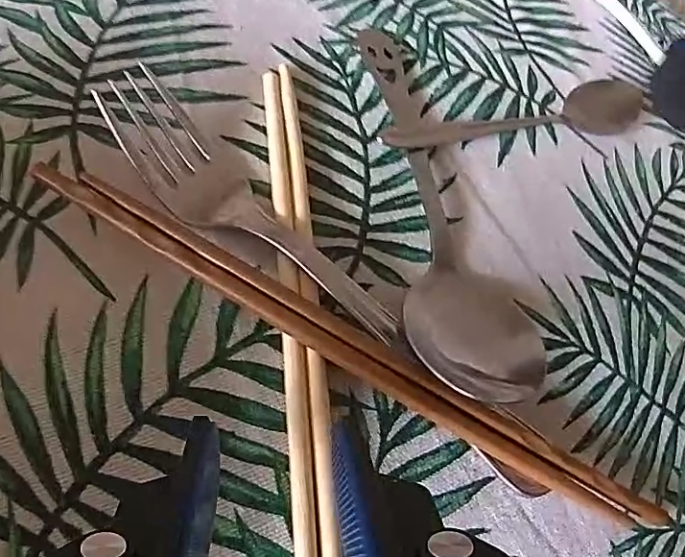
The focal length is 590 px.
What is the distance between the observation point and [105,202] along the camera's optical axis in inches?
6.45

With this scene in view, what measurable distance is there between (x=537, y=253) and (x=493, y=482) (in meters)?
0.08

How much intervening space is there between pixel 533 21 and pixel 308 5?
123mm

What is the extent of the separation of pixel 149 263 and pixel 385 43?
5.41 inches

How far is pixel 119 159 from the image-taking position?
0.570 ft

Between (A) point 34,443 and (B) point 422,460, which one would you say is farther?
(B) point 422,460

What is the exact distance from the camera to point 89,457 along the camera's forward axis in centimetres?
13.1

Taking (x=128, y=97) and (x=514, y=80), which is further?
(x=514, y=80)

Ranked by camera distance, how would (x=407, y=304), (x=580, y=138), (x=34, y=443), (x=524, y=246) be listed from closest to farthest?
(x=34, y=443), (x=407, y=304), (x=524, y=246), (x=580, y=138)

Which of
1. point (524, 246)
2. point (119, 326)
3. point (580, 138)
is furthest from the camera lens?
point (580, 138)

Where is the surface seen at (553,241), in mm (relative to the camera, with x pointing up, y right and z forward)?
(13, 76, 203)

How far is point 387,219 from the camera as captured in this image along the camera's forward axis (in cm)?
18.8

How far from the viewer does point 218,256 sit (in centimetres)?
16.3

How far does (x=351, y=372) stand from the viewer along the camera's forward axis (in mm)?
153

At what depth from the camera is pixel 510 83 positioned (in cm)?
24.2

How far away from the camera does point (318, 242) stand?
0.581 ft

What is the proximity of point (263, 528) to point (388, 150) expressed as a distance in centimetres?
13.1

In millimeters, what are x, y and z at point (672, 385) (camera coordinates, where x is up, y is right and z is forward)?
(-38, 120, 188)

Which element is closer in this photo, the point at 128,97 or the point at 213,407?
the point at 213,407

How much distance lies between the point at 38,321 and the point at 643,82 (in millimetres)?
305

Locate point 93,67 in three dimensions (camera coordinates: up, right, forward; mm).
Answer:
(77, -88, 190)

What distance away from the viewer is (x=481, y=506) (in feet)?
0.49

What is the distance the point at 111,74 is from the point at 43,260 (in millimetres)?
78
